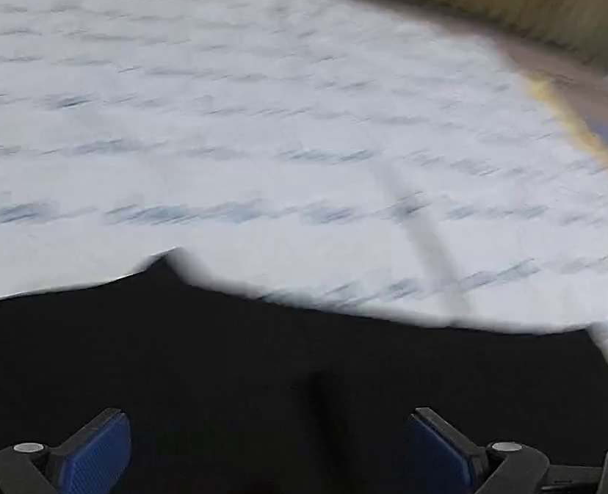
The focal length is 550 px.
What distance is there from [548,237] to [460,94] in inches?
10.80

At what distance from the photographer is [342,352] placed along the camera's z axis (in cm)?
26.3

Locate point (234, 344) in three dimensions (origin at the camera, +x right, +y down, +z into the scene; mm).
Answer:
(-31, 44, 244)

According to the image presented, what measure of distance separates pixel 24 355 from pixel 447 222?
0.299 metres

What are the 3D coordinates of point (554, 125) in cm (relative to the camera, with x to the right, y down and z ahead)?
(36.8, -18.2, 74.2)

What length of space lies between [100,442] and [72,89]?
33.4 centimetres

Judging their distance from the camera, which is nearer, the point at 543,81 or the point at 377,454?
the point at 377,454

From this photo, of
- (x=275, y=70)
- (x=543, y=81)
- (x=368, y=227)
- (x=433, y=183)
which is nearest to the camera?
(x=368, y=227)

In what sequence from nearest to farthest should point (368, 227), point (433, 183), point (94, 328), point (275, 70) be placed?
point (94, 328) < point (368, 227) < point (433, 183) < point (275, 70)

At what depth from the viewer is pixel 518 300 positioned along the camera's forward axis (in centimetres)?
35.5

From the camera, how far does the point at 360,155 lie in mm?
430

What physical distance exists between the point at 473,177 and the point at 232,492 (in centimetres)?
36.3

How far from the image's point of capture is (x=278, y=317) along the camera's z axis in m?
0.266

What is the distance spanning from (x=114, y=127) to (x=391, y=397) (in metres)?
0.249

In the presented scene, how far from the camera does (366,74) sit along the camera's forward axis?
1.883ft

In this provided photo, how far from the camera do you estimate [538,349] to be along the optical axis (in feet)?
1.045

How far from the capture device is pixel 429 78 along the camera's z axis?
0.646 m

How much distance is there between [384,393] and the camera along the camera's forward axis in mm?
254

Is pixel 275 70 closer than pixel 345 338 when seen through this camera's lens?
No

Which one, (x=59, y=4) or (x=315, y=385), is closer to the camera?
(x=315, y=385)

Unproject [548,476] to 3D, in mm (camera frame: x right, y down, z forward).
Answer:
(45, 40, 86)

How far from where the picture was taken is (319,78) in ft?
1.720

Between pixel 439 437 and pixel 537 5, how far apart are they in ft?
5.796
